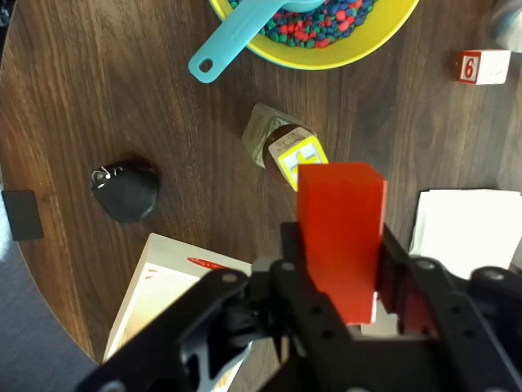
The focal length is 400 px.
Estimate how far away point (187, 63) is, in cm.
35.8
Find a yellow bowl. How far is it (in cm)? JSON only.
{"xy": [387, 17], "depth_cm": 31.2}
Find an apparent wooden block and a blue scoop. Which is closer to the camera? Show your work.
Apparent wooden block: at (484, 67), depth ≈ 38.4 cm
Blue scoop: at (237, 30), depth ≈ 27.8 cm
Comparison: 27.8 < 38.4
Answer: blue scoop
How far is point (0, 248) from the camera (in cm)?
100.7
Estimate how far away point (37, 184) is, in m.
0.37
